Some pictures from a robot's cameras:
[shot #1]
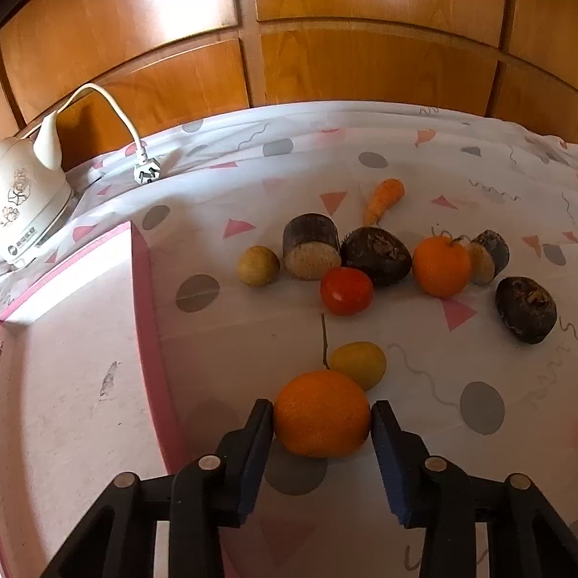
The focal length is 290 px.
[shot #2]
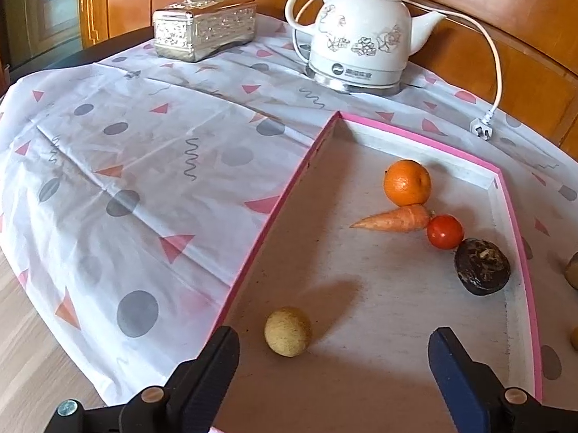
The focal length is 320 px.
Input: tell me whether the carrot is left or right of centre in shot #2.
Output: Right
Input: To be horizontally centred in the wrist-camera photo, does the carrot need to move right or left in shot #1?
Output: Left
